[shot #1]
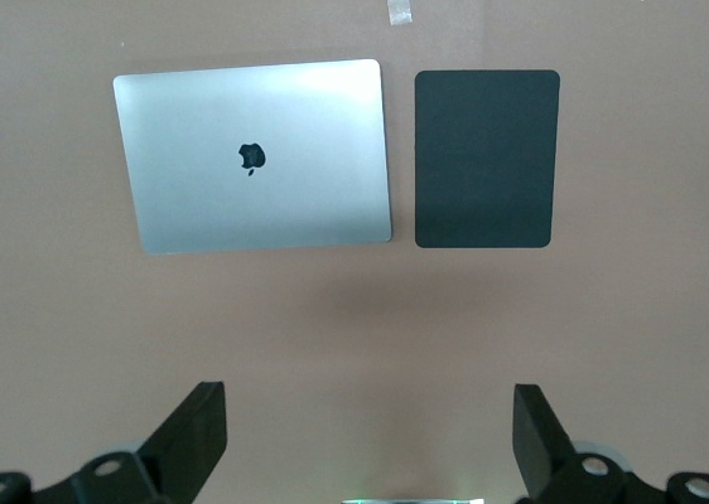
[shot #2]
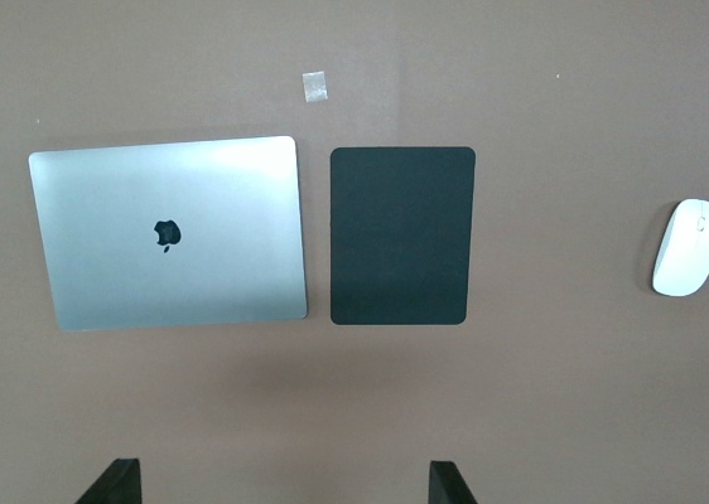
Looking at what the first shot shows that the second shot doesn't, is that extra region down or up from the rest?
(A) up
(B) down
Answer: B
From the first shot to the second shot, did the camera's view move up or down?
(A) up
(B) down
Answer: A
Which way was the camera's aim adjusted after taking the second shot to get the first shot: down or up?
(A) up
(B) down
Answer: B
